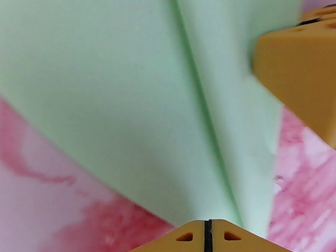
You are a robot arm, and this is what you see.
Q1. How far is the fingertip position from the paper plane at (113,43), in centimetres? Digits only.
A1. 6.5

